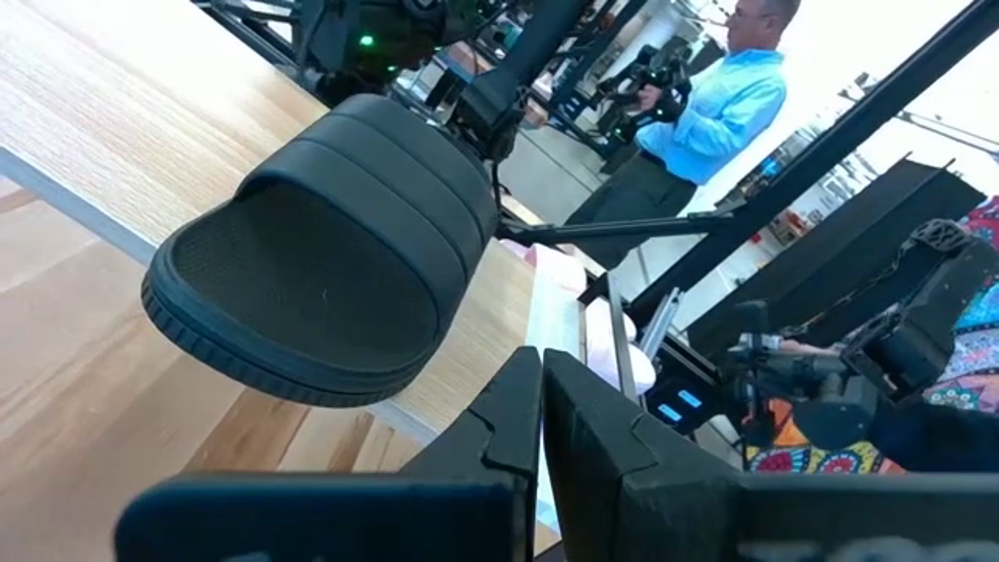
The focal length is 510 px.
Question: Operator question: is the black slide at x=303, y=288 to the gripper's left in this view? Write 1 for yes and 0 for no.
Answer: 1

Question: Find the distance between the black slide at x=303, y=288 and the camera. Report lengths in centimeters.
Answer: From the lens, the black slide at x=303, y=288 is about 17 centimetres away.

